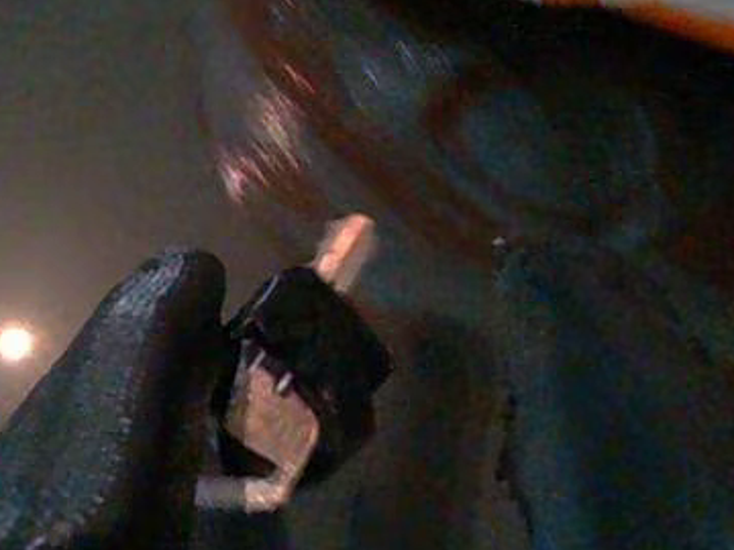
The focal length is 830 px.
Checking: how far is the point located at (292, 377) from the point at (639, 359) (cm)? Digits only.
4
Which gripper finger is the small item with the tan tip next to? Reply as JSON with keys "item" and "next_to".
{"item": "small item with the tan tip", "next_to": "left gripper finger"}
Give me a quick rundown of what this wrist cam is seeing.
It's a dim, blurry close-up with dark gripper fingers at the left and right. Near the left finger is a small black object with tan or copper-coloured parts, in front of a dark, shiny, curved surface. A bright spot of light glows at the left edge.
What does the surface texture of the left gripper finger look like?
It looks finely ribbed or grainy, with faint light speckles on the dark surface.
Which is closest to the camera between the point at (64, 524) and the point at (257, 394)?
point at (64, 524)
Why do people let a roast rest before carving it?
Resting lets the juices settle, so less runs out when you slice it.
the depth at the point located at (292, 377) (cm)? Digits only.
10
Okay, the point at (594, 210) versus the point at (549, 548): which one's closer to the camera?
point at (549, 548)
